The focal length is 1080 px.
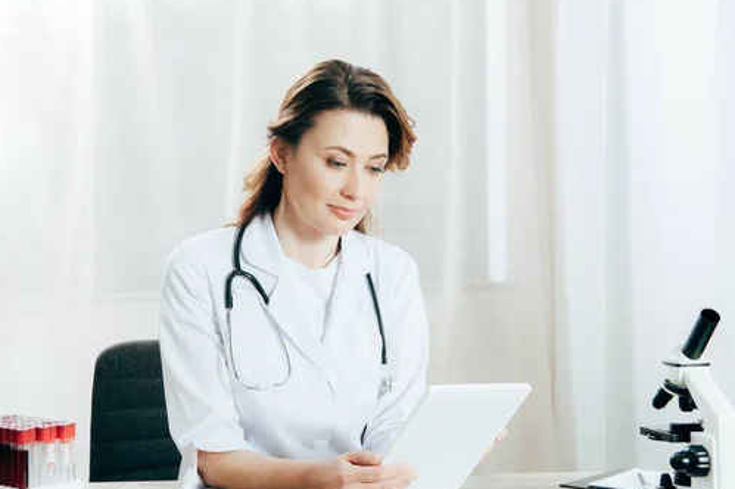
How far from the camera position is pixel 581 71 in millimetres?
3176

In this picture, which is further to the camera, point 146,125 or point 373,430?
point 146,125

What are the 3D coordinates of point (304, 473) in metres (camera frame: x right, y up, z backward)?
(-0.10, -0.37, -1.74)

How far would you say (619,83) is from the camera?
3173 millimetres

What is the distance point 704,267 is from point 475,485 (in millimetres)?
1478

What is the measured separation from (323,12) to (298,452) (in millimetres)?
1523

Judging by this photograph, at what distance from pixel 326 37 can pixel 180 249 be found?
1278 millimetres

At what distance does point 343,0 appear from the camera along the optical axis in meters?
3.15

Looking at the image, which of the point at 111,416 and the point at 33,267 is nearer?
the point at 111,416

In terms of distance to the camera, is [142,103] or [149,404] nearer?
[149,404]

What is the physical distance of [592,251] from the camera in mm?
3199

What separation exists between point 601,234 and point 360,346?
1.31 metres

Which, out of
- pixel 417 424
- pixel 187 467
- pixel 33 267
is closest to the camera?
pixel 417 424

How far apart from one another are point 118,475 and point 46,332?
33.6 inches

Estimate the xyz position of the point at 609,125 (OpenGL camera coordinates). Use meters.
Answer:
(0.71, 0.35, -3.19)

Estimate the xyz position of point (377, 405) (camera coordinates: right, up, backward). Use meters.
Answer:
(0.02, -0.32, -2.14)

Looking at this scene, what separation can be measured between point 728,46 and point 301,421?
1825 mm

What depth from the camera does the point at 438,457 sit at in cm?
172

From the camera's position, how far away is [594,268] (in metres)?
3.20

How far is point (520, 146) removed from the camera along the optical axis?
3183 mm

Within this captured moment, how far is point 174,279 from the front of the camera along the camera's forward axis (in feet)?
6.62

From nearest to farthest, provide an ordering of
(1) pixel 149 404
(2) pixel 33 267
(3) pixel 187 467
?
(3) pixel 187 467 → (1) pixel 149 404 → (2) pixel 33 267

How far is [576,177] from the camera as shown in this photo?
3.18m
